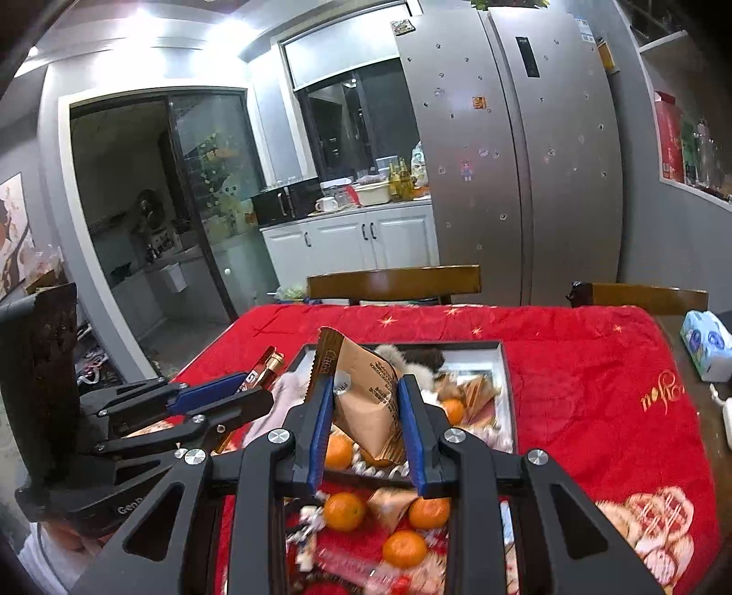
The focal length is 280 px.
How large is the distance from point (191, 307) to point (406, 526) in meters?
3.101

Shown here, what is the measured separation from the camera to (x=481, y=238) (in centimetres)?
113.6

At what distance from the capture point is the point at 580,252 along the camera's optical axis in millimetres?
953

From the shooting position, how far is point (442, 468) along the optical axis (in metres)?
0.070

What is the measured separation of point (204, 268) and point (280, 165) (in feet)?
3.713

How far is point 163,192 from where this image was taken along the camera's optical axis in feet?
9.233

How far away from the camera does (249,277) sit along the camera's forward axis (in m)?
2.123

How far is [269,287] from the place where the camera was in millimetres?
2314

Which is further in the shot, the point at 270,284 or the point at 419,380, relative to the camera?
the point at 270,284

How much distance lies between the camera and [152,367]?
1.272 m

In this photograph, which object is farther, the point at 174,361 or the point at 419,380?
the point at 174,361

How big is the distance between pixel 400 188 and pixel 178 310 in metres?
2.815

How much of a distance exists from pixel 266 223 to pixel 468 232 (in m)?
1.500

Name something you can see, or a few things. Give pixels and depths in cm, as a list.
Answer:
- snack packet (366, 398): 10.9 cm
- sorting tray (505, 389): 30.7 cm

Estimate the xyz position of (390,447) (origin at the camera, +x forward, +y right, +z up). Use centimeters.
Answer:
(10.6, 1.0, -5.6)

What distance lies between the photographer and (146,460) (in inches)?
3.17

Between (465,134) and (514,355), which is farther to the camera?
(465,134)

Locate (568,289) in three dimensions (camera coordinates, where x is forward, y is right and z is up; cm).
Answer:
(105.6, 94.3, 9.9)
